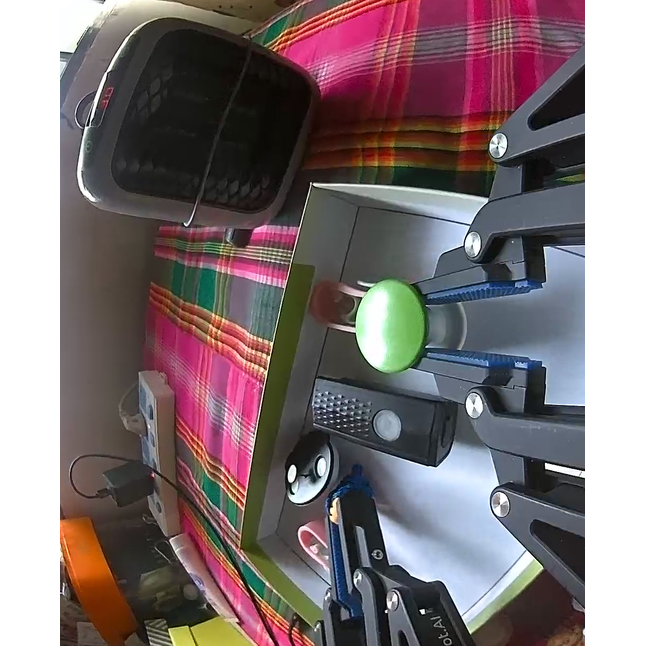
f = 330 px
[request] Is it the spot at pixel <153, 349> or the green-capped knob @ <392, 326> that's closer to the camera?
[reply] The green-capped knob @ <392, 326>.
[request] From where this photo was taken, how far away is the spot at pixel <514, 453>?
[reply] 0.059 m.
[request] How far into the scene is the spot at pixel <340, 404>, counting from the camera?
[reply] 0.139 m.
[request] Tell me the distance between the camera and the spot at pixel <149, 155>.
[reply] 0.127 m.
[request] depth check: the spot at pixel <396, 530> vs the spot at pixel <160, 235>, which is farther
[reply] The spot at pixel <160, 235>.
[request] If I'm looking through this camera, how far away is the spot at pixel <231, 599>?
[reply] 0.291 m.
